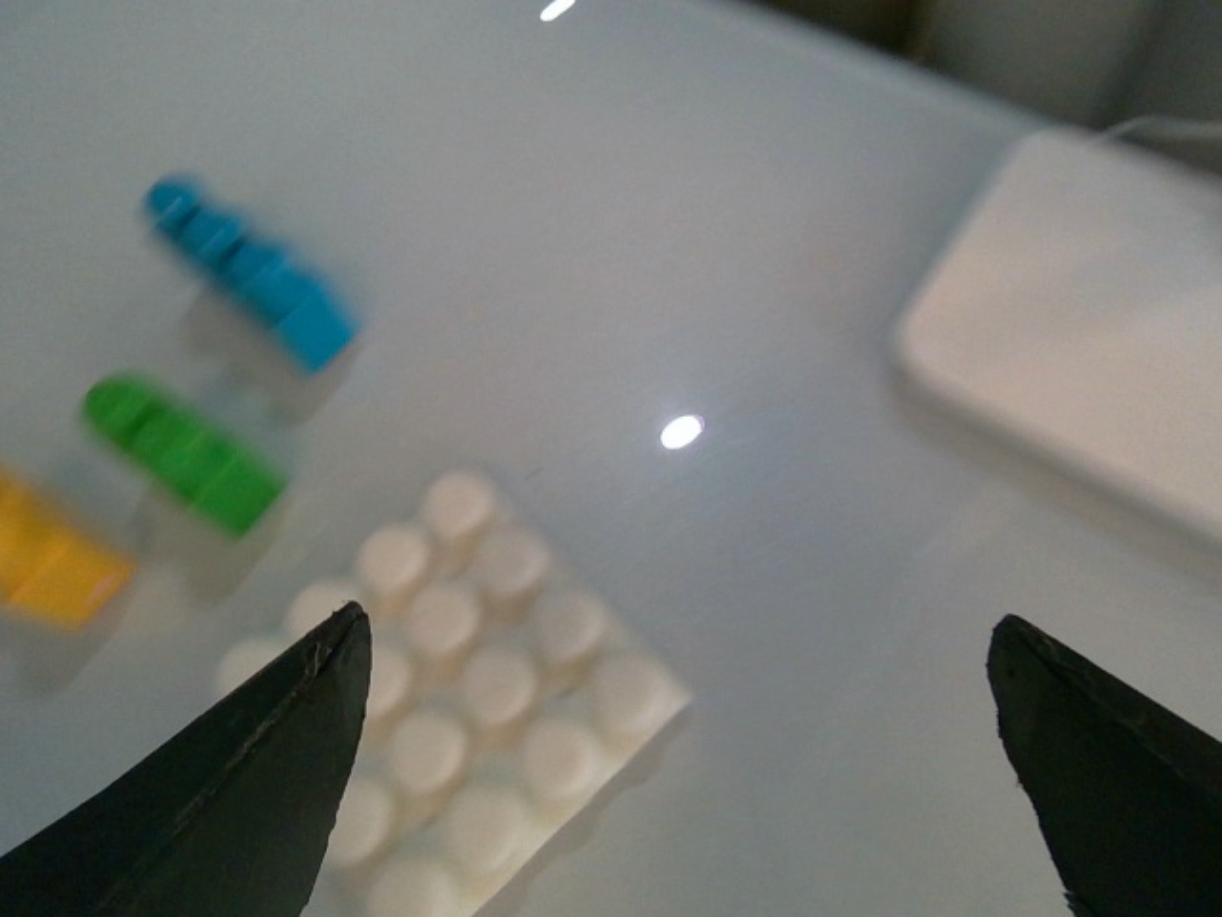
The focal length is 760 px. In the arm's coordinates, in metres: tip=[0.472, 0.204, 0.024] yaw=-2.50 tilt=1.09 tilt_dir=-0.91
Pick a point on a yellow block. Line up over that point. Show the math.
Yellow block: pixel (58, 566)
Going straight down, the gripper lands at: (643, 836)
Error right in the image ≈ -0.226 m
Error up in the image ≈ 0.087 m
Image right, in the arm's axes = (cos(yaw), sin(yaw)) = (cos(-2.50), sin(-2.50)) = (-0.801, -0.598)
Image up, in the arm's axes = (-sin(yaw), cos(yaw)) = (0.598, -0.801)
Move = error right × image right + error up × image up = -0.226 × (-0.801, -0.598) + 0.087 × (0.598, -0.801) = (0.233, 0.065) m
New position = tip + move = (0.472, 0.204) + (0.233, 0.065) = (0.705, 0.269) m
Length of the move = √(0.233² + 0.065²) = 0.242 m
Lined up before the move (within 0.02 m)? 0.242 ≥ 0.02, so no
